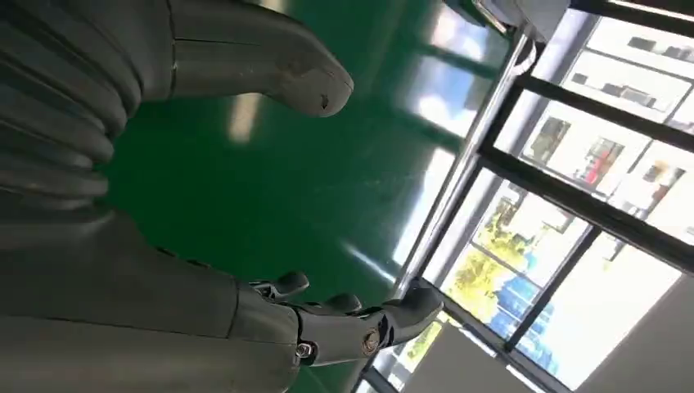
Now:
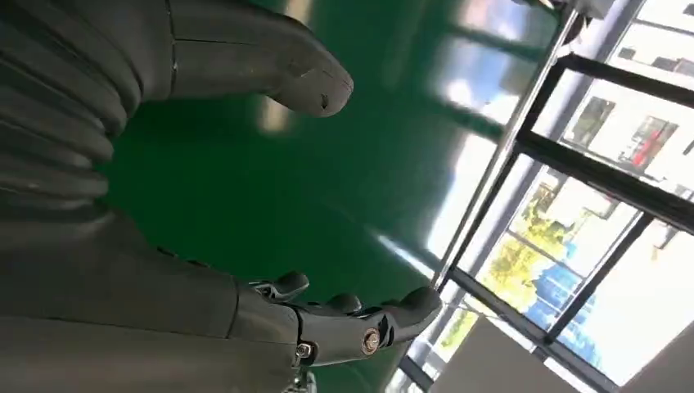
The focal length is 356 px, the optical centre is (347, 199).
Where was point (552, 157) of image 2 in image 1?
[512, 172]
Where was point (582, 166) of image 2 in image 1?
[540, 182]
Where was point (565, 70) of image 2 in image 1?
[524, 91]
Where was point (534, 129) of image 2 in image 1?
[495, 145]
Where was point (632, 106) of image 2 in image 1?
[585, 127]
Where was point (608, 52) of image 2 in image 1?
[562, 76]
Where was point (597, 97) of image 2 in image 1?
[553, 117]
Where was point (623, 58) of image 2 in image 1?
[576, 82]
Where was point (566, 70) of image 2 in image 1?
[524, 91]
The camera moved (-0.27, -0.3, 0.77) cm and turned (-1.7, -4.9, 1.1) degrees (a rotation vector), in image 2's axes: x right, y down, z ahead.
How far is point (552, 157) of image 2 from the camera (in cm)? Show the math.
In image 1: (512, 172)
Lens distortion: small
Without the rotation = (512, 172) rotated by (1.7, 4.9, -1.1) degrees = (550, 156)
Shift in x = 550 − 552 = -2 px, too small to triangulate
Estimated depth ≈ 277.9 cm
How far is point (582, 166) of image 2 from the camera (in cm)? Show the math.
In image 1: (540, 182)
Lens distortion: small
Without the rotation = (540, 182) rotated by (1.7, 4.9, -1.1) degrees = (581, 166)
Shift in x = 581 − 582 = -1 px, too small to triangulate
Estimated depth ≈ 265.8 cm
